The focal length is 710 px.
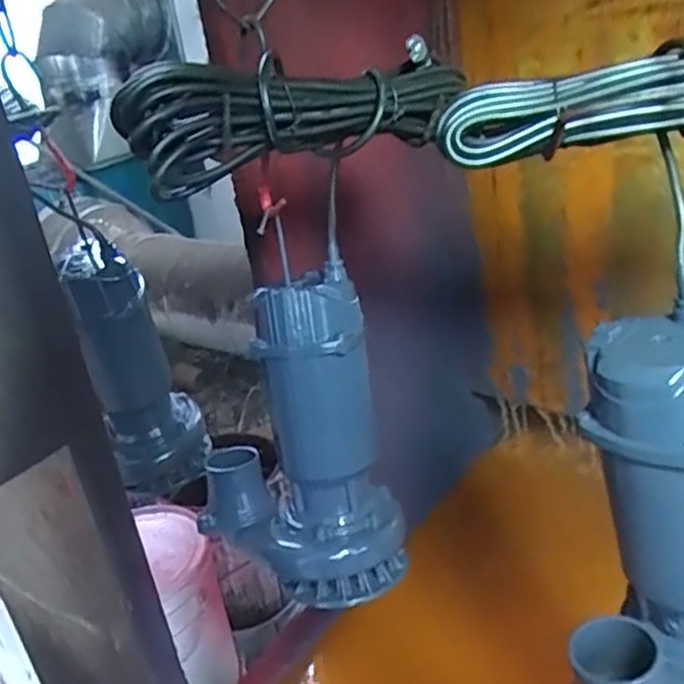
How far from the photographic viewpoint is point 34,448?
0.54 metres

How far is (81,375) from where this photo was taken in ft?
1.84

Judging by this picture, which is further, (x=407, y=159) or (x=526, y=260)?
(x=526, y=260)

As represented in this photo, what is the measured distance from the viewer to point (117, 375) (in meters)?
1.01

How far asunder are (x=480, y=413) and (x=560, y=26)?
2.866 feet

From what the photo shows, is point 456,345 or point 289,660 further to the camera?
point 456,345

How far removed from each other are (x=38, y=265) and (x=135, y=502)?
1040 millimetres

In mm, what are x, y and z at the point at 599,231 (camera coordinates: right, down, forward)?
(490, -210, 1343)

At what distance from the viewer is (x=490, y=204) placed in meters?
1.40

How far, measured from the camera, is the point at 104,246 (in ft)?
3.10

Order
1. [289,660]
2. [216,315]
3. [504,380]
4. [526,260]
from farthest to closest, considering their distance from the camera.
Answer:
[216,315] → [504,380] → [526,260] → [289,660]

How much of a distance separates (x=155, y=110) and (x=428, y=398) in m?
1.18

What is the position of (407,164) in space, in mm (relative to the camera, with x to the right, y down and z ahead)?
(111, -299, 1189)

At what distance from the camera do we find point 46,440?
548 millimetres

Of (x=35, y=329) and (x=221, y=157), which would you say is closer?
(x=35, y=329)

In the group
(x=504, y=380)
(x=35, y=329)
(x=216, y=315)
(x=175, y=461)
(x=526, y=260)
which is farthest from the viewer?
(x=216, y=315)

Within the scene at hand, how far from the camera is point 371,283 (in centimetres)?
135.8

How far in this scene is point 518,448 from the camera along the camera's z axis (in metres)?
1.82

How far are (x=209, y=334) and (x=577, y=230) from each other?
4.916 ft

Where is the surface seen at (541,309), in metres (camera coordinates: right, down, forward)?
(0.420, -0.069, 1.489)

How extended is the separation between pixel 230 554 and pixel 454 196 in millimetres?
896

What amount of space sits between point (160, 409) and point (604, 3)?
0.96m

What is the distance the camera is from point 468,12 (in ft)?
4.33
